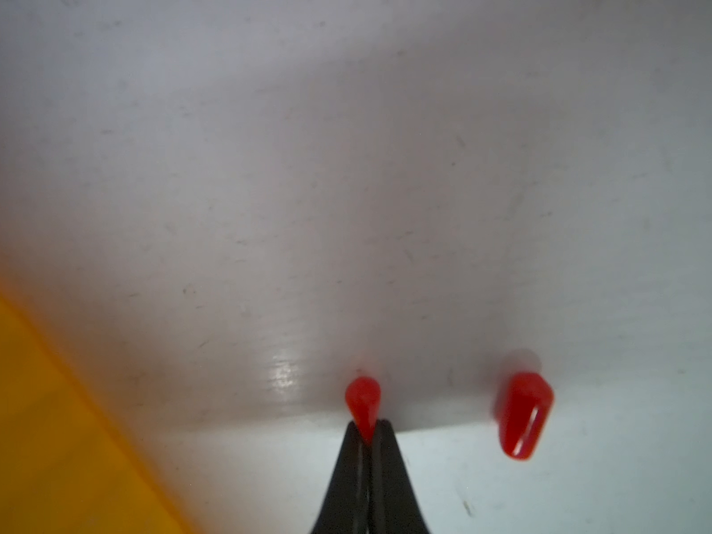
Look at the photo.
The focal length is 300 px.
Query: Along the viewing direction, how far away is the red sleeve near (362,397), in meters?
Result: 0.090 meters.
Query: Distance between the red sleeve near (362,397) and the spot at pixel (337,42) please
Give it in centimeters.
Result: Best guess: 8.8 centimeters.
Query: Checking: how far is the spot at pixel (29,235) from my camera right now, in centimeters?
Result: I'd estimate 8.4 centimeters.
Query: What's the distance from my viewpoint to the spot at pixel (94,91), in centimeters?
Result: Approximately 7.4 centimeters.
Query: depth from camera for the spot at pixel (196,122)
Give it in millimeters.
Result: About 75 millimeters from the camera.
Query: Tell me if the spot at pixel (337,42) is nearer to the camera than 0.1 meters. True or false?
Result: true
